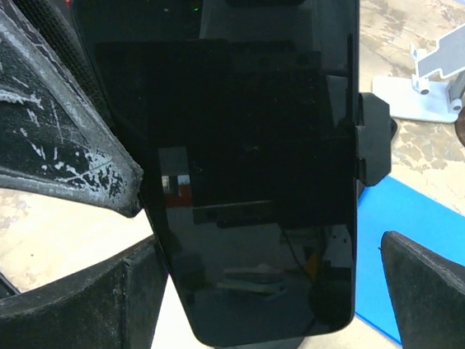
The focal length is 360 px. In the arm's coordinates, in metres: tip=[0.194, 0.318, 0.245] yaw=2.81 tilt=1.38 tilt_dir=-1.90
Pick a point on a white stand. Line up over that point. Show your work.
White stand: at (397, 91)
Going straight down, the gripper lands at: (275, 238)
Error right in the image ≈ 0.158 m
Error up in the image ≈ 0.293 m
Image right, in the arm's axes = (cos(yaw), sin(yaw)) = (cos(2.81), sin(2.81)) = (-0.946, 0.326)
Image up, in the arm's axes = (-sin(yaw), cos(yaw)) = (-0.326, -0.946)
Move = error right * image right + error up * image up = 0.158 * (-0.946, 0.326) + 0.293 * (-0.326, -0.946) = (-0.245, -0.226) m
Goal = tip + move = (0.194, 0.318) + (-0.245, -0.226) = (-0.051, 0.092) m
Distance to move = sqrt((-0.245)^2 + (-0.226)^2) = 0.333 m
Lined up already (within 0.02 m)? 0.333 >= 0.02, so no
